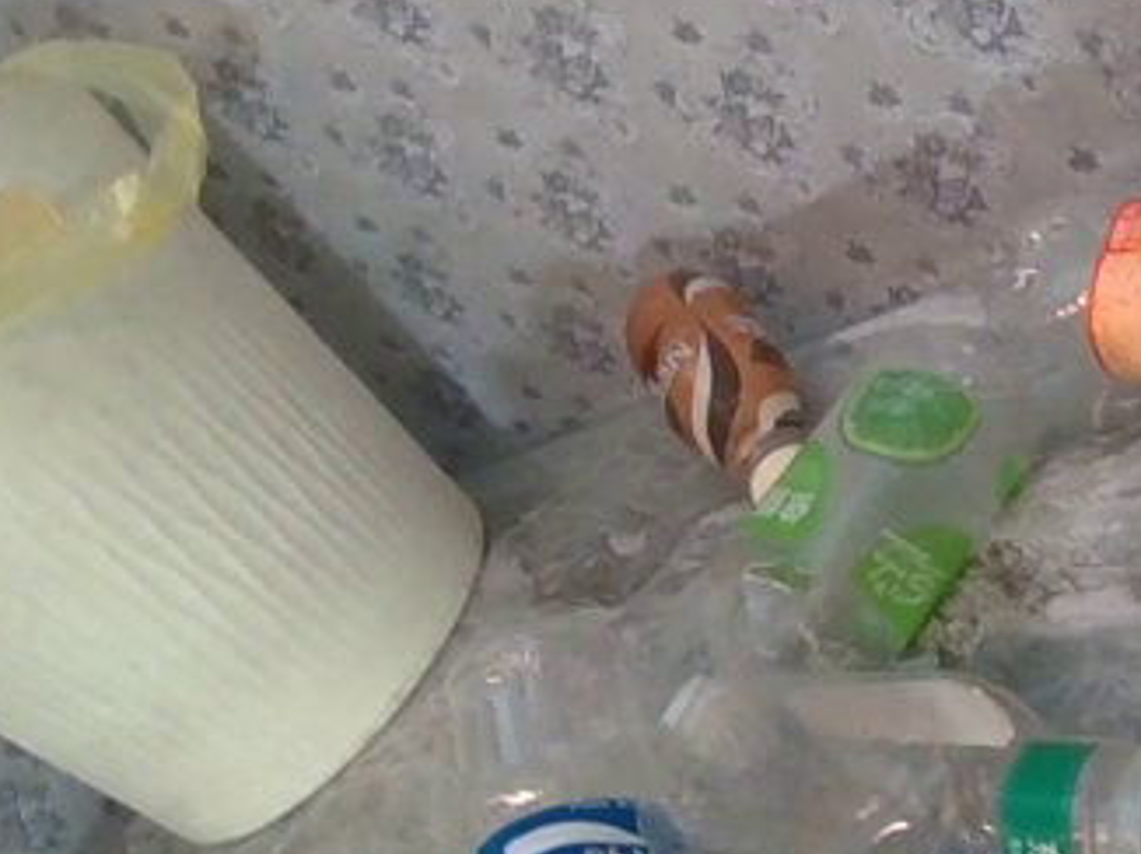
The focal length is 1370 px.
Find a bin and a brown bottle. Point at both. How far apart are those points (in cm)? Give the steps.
Bin: pixel (68, 498), depth ≈ 53.6 cm
Brown bottle: pixel (708, 372), depth ≈ 55.6 cm
Gap in the image plane ≈ 25.7 cm
Depth gap = 55.6 − 53.6 = 2.0 cm
Distance = √(gap in the image plane² + depth gap²) = √(25.7² + 2.0²) = 25.8 cm
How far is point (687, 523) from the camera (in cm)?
58.8
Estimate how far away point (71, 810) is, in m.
0.784
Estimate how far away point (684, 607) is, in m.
0.542
